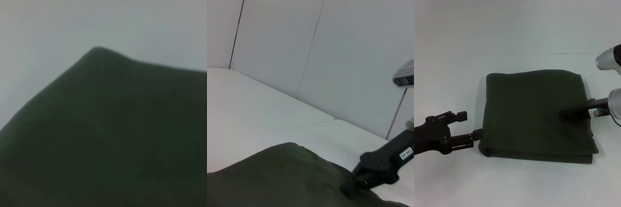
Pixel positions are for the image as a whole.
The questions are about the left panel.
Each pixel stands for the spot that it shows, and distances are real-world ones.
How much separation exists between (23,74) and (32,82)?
23mm

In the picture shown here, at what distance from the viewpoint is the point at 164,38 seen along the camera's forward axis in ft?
1.214

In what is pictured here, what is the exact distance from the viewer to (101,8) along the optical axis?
0.446 m

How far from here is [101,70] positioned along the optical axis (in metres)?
0.313

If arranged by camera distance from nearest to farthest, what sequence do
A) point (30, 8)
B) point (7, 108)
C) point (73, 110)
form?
point (73, 110)
point (7, 108)
point (30, 8)

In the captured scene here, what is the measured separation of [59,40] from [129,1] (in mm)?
106

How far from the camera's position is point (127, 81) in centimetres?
29.4

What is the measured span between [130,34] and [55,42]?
9.6cm

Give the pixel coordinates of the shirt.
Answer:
(139, 160)

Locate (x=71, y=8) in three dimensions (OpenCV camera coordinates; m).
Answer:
(-0.044, -0.131, 0.465)

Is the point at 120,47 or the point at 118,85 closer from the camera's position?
the point at 118,85

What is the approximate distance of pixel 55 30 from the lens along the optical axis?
1.439 ft

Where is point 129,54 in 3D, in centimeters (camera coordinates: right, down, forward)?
(2.8, -5.4, 36.7)

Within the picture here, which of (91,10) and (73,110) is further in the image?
(91,10)

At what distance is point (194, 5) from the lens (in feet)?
1.304

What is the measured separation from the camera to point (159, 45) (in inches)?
14.35

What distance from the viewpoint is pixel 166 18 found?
0.394m

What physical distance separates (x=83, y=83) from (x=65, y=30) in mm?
149
